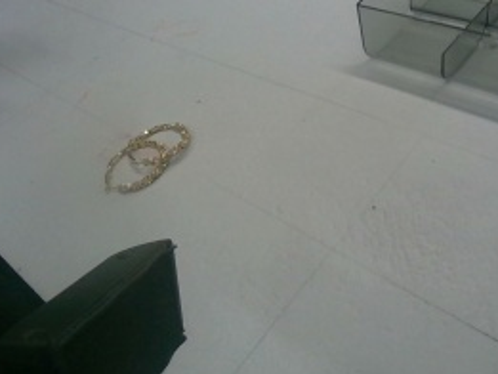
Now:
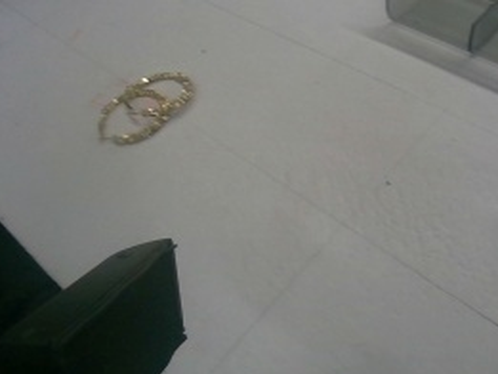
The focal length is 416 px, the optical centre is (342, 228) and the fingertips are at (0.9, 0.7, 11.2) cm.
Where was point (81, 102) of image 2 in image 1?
[87, 156]
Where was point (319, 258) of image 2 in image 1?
[311, 283]
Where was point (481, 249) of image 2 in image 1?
[466, 262]
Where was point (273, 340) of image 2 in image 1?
[272, 365]
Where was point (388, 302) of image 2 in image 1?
[379, 320]
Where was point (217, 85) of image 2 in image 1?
[211, 131]
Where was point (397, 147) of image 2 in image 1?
[381, 173]
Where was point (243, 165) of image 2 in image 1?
[237, 202]
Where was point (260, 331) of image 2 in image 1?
[259, 356]
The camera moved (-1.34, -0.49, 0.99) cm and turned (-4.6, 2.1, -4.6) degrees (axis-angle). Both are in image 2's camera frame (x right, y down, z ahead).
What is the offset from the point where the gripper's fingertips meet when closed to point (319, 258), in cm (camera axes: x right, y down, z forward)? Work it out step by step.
Match in image 1: (311, 283)
Lens distortion: small
Corrected for the turn = (311, 283) rotated by (4.6, -2.1, 4.6) degrees = (293, 246)
Disparity in x = 293 - 319 = -26 px
Pixels from centre = 293 - 342 = -49 px
Depth = (focal length * move right - pixels from centre * move ahead) / disparity = (416 * (-1.34) - (-49) * 0.99) / (-26) = (-557.44 - (-48.51)) / (-26) = -508.93 / (-26) = 19.6 cm
Right of the camera = (x - centre x) * depth / focal length = (319 - 342) * 19.6 / 416 = -1.1 cm
Down from the camera = (y - centre y) * depth / focal length = (258 - 228) * 19.6 / 416 = 1.4 cm
Offset = (right, down, depth) - fingertips = (-1.1, 1.4, 19.6) - (0.9, 0.7, 11.2) = (-2.0, 0.7, 8.4) cm
Between the fingers? no
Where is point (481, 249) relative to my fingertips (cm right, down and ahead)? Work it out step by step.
Match in image 1: (466, 262)
Lens distortion: small
Corrected for the turn = (466, 262) rotated by (4.6, -2.1, 4.6) degrees = (447, 237)
Disparity in x = 447 - 481 = -34 px
Pixels from centre = 447 - 342 = 105 px
Depth = (focal length * move right - pixels from centre * move ahead) / disparity = (416 * (-1.34) - 105 * 0.99) / (-34) = (-557.44 - 103.95) / (-34) = -661.39 / (-34) = 19.5 cm
Right of the camera = (x - centre x) * depth / focal length = (481 - 342) * 19.5 / 416 = 6.5 cm
Down from the camera = (y - centre y) * depth / focal length = (249 - 228) * 19.5 / 416 = 1.0 cm
Offset = (right, down, depth) - fingertips = (6.5, 1.0, 19.5) - (0.9, 0.7, 11.2) = (5.6, 0.3, 8.3) cm
Between the fingers? no
